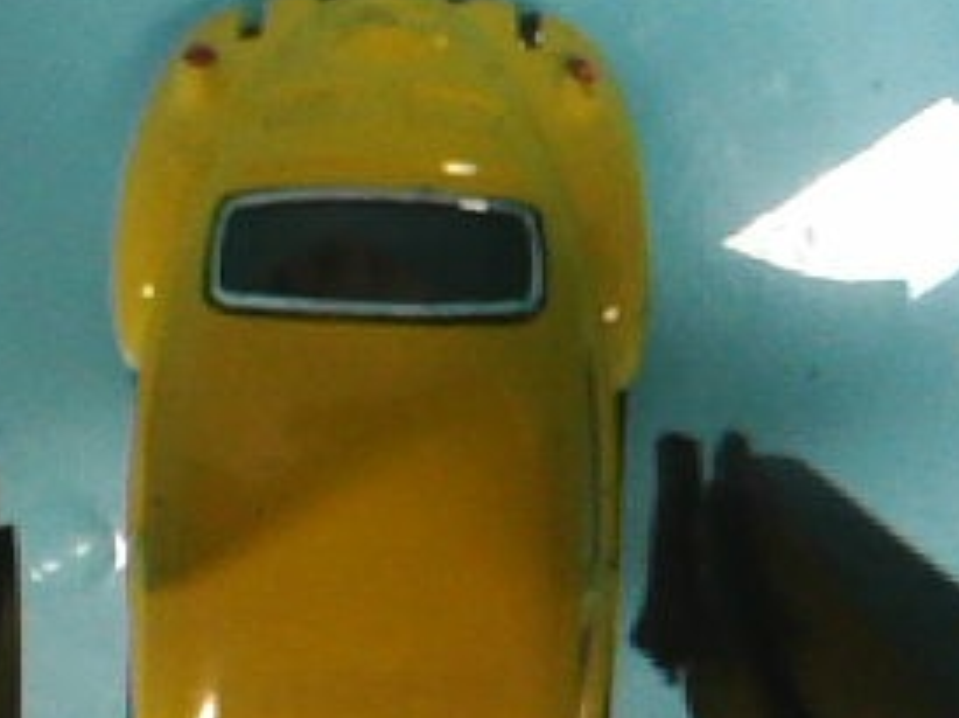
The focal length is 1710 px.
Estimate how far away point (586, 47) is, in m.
0.158
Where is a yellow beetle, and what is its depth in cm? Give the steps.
Position in the image: (379, 299)
Edge pixels: (132, 537), (618, 547)
Size in the image = sqrt((618 - 132)^2 + (547 - 537)^2) = 486 px
True size ≈ 3.8 cm
Depth = focal length * true size / size in the image = 1710 * 3.8 / 486 = 13.4 cm
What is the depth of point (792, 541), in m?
0.103
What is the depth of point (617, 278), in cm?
14.7
